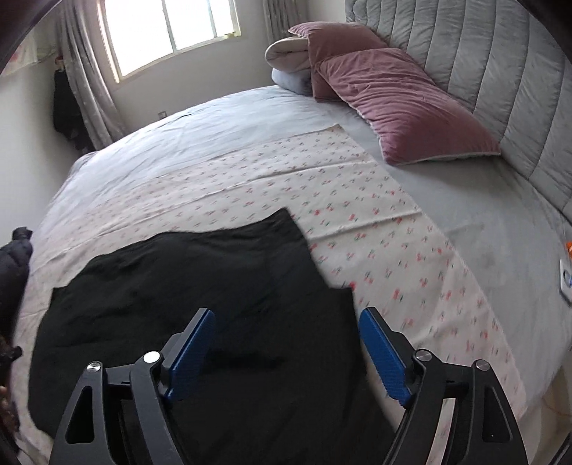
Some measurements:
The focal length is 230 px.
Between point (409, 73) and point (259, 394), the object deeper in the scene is point (409, 73).
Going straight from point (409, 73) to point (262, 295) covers eight hundred seventeen millimetres.
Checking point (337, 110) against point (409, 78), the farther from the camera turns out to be point (337, 110).
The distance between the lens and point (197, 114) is one thousand twelve millimetres.
